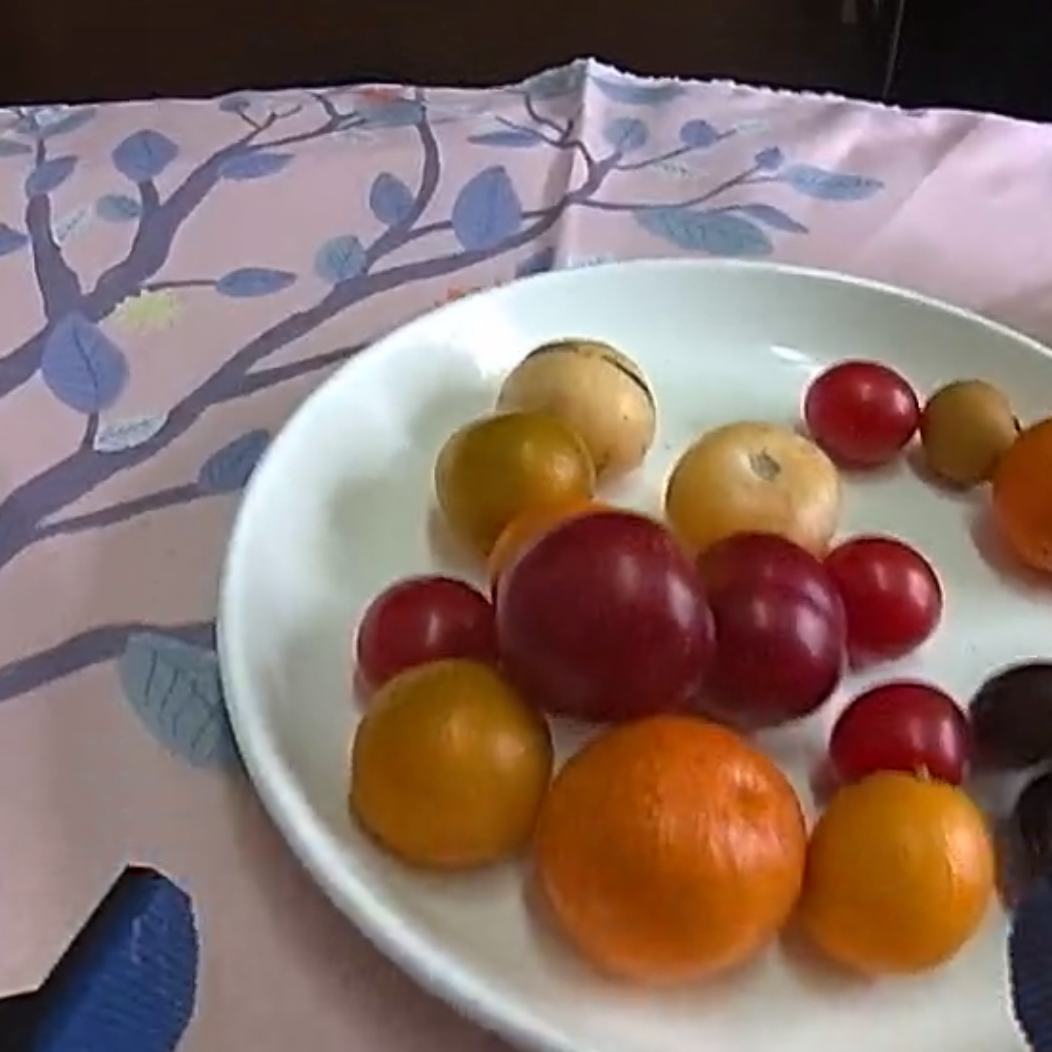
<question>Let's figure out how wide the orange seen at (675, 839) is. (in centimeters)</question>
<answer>4.5 cm</answer>
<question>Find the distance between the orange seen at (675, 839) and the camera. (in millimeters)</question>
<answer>186 mm</answer>
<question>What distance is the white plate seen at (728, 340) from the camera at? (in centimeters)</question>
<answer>33.7 cm</answer>
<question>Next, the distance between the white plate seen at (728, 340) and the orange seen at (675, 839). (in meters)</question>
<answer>0.190 m</answer>
